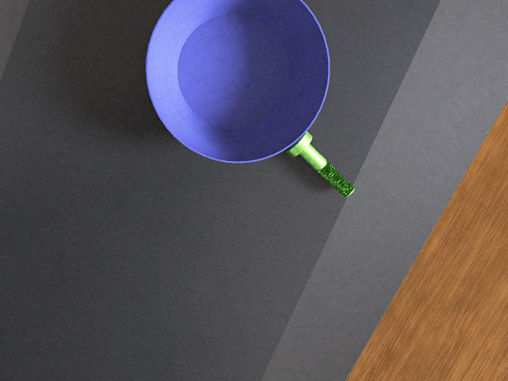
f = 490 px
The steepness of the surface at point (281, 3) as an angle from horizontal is 62°.
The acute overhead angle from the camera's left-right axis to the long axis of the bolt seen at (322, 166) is 44°.
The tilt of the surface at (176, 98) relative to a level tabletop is 53°.
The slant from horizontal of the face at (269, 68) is 0°.
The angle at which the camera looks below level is 75°.
